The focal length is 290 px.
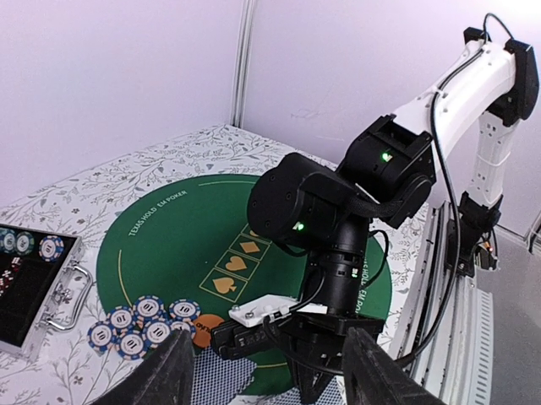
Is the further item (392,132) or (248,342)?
(392,132)

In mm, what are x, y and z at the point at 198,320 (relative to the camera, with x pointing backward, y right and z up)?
(-327, -86, -150)

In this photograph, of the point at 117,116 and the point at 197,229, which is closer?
the point at 197,229

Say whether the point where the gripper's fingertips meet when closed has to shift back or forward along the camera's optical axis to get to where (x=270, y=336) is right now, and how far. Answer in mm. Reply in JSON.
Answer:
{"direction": "forward", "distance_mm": 105}

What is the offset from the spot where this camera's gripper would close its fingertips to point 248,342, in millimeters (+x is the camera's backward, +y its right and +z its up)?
(-103, -15, -56)

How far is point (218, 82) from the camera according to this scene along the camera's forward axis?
0.859 m

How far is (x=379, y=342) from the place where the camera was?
0.330 m

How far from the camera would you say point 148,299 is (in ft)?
1.082

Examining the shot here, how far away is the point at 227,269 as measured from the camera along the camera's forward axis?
41.2 centimetres

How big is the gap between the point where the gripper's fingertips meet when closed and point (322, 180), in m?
0.134

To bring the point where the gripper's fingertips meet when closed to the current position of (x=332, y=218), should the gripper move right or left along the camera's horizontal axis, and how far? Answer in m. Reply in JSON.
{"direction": "right", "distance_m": 0.051}

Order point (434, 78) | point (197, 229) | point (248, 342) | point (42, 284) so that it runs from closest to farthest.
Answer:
point (248, 342) < point (42, 284) < point (197, 229) < point (434, 78)

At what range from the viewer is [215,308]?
350 millimetres

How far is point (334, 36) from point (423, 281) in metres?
0.659

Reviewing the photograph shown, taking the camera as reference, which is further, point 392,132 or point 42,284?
point 42,284

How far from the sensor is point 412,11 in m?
0.561

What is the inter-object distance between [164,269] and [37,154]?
15.60 inches

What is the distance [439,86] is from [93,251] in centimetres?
51.8

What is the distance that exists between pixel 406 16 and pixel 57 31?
796 mm

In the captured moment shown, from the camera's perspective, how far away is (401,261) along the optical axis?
1.564ft

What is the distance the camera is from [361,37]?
2.180ft

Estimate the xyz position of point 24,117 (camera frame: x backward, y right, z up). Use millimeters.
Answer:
(-413, -482, 160)

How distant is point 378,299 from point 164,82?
2.300 ft

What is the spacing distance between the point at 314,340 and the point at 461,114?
25.3 centimetres

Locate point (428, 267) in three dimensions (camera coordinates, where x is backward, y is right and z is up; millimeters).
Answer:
(-492, 313, -134)

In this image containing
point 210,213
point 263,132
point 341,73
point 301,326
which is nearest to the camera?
point 301,326

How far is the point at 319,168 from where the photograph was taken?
208 millimetres
